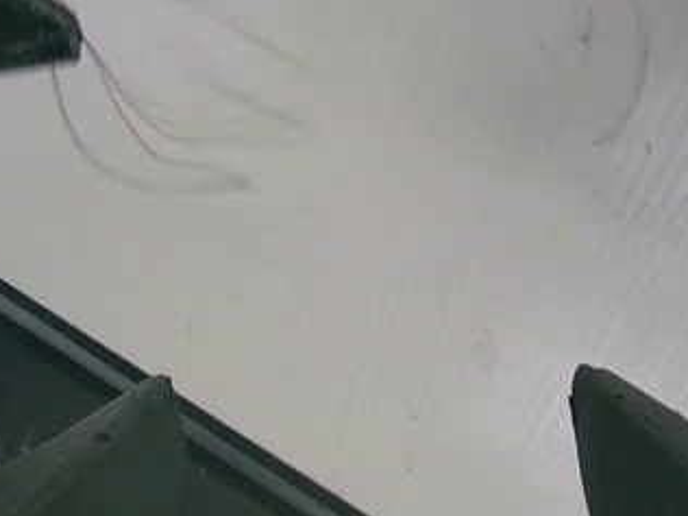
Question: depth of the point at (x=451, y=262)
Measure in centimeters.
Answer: It's about 28.5 cm away.

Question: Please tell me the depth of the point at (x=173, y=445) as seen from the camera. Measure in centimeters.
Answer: About 14.4 cm.

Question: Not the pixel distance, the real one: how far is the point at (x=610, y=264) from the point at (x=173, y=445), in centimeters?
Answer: Roughly 15.7 cm.

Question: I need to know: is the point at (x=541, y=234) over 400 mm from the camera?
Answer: Nope.

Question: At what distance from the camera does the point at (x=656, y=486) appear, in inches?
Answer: I'd estimate 4.1 in.

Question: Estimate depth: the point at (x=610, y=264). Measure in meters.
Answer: 0.252 m.

